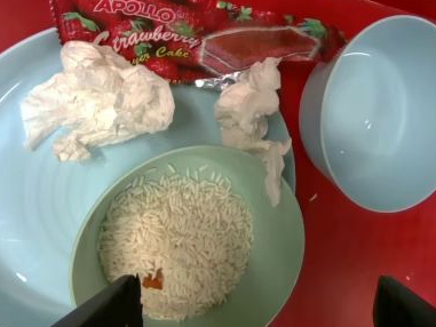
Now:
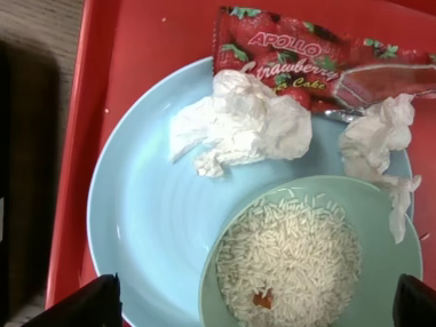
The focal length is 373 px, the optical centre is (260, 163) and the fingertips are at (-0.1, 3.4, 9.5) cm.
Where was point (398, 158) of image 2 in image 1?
[275, 122]
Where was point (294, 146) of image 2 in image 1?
[157, 119]
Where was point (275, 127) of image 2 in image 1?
[131, 100]
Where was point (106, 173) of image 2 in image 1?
out of view
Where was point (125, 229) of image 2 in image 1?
out of view
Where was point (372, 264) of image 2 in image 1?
[261, 229]
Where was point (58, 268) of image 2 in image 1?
out of view
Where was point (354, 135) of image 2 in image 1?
[226, 103]
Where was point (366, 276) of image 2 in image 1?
[257, 241]
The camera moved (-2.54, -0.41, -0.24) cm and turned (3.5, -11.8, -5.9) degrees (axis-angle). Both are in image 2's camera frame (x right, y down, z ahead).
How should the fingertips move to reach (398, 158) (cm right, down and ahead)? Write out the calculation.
Same point in image 1: (275, 122)
Lens distortion: small
Without the rotation = (275, 122) rotated by (-3.5, 11.8, 5.9) degrees = (356, 150)
Parallax in x = 356 - 398 = -42 px
Pixels from centre = 356 - 260 = 96 px
Depth = (focal length * move right - pixels from centre * move ahead) / parallax = (373 * (-2.54) - 96 * (-0.24)) / (-42) = (-947.42 - (-23.04)) / (-42) = -924.38 / (-42) = 22.0 cm
Right of the camera = (x - centre x) * depth / focal length = (398 - 260) * 22.0 / 373 = 8.1 cm
Down from the camera = (y - centre y) * depth / focal length = (158 - 163) * 22.0 / 373 = -0.3 cm
From the fingertips = (right, down, depth) - fingertips = (8.1, -0.3, 22.0) - (-0.1, 3.4, 9.5) = (8.2, -3.7, 12.5) cm
Between the fingers? no
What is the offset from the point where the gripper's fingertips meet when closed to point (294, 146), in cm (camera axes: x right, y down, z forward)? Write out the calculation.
Same point in image 1: (157, 119)
Lens distortion: small
Without the rotation = (157, 119) rotated by (-3.5, 11.8, 5.9) degrees = (240, 137)
Parallax in x = 240 - 294 = -54 px
Pixels from centre = 240 - 260 = -20 px
Depth = (focal length * move right - pixels from centre * move ahead) / parallax = (373 * (-2.54) - (-20) * (-0.24)) / (-54) = (-947.42 - 4.8) / (-54) = -952.22 / (-54) = 17.6 cm
Right of the camera = (x - centre x) * depth / focal length = (294 - 260) * 17.6 / 373 = 1.6 cm
Down from the camera = (y - centre y) * depth / focal length = (146 - 163) * 17.6 / 373 = -0.8 cm
From the fingertips = (right, down, depth) - fingertips = (1.6, -0.8, 17.6) - (-0.1, 3.4, 9.5) = (1.7, -4.2, 8.1) cm
Between the fingers? no
